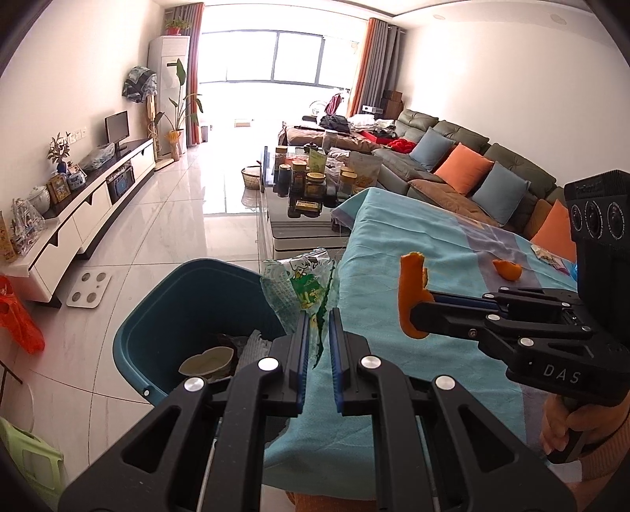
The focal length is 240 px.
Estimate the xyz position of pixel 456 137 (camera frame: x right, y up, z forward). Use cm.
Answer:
(133.7, 113.1, 185.5)

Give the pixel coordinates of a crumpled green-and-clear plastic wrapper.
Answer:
[301,286]

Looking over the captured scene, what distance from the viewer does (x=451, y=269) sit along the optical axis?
282 mm

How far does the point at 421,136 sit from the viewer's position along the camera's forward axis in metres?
2.24

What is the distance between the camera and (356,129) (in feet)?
8.81

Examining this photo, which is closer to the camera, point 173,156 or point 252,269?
point 252,269

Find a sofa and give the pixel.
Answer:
[519,168]

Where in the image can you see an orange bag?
(20,319)

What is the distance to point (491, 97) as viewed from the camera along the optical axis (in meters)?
1.52

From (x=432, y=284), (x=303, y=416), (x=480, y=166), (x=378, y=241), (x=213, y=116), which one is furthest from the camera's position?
(x=213, y=116)

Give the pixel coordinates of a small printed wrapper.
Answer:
(545, 252)

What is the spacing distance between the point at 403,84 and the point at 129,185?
3.80 meters

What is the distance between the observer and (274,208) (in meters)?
1.01

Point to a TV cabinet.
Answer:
[91,213]

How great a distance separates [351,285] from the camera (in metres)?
0.23

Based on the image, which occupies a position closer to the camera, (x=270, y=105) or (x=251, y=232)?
(x=251, y=232)

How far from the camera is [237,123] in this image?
405.3cm

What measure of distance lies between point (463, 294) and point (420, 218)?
0.16 m

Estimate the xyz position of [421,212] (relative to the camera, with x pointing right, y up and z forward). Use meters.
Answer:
(0.186, 0.077, 0.404)

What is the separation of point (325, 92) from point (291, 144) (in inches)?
122.41

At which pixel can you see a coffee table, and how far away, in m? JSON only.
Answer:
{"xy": [299, 221], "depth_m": 0.941}

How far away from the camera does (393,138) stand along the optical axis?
254.3 cm

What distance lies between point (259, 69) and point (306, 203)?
14.491ft
